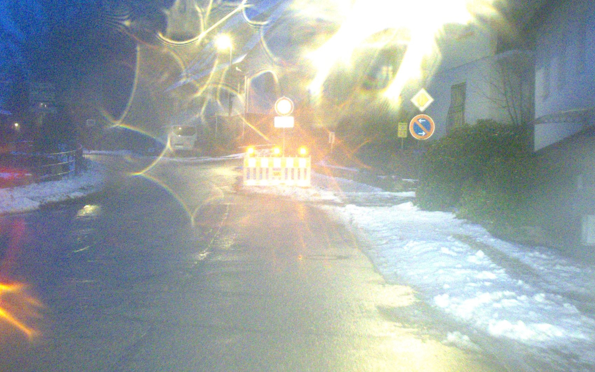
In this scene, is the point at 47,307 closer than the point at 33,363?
No

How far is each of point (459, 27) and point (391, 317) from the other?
84.3 feet

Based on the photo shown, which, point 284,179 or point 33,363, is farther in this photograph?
point 284,179

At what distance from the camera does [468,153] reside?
25.3m

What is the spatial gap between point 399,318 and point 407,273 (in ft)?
13.3

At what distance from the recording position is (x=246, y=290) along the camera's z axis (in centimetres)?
1360

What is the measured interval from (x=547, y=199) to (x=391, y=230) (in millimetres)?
3005

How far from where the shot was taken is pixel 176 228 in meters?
23.3

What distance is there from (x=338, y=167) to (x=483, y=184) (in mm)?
13492

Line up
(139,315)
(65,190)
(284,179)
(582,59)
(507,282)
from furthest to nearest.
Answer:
(284,179) → (65,190) → (582,59) → (507,282) → (139,315)

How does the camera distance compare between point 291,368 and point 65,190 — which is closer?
point 291,368

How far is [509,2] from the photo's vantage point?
33102 mm

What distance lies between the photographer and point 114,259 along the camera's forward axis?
16.9 metres

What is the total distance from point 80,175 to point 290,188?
6728 millimetres

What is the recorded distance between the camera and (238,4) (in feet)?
126

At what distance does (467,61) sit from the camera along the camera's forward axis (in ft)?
116

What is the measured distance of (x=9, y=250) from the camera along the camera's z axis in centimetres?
1246

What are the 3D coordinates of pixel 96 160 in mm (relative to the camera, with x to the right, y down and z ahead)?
(-7077, -891, 42692)

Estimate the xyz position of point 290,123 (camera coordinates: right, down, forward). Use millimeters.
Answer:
(-213, -1978, 38598)

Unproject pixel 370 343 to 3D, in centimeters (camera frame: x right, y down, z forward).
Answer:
(59, 127, 982)

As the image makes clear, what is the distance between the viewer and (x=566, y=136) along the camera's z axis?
23.4 metres

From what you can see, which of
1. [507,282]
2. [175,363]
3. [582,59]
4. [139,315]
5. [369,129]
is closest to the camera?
[175,363]

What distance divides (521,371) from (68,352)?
3.43m
